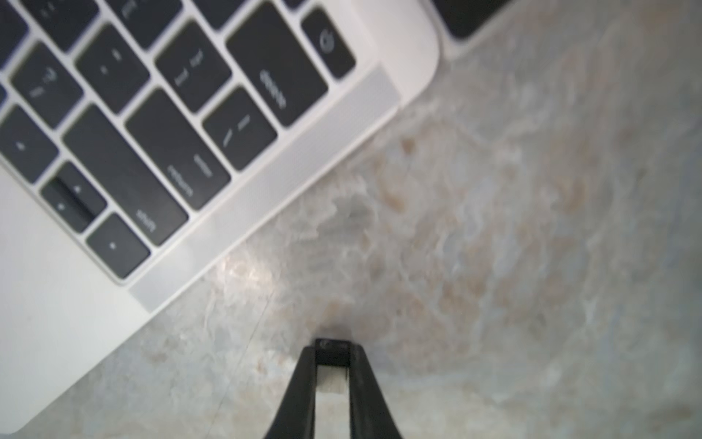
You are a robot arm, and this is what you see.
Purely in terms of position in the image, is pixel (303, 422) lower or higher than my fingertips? Lower.
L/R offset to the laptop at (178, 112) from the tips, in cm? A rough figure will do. Left 5cm.
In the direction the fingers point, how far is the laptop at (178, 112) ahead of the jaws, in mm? 13mm.
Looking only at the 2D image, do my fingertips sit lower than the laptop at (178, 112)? Yes.
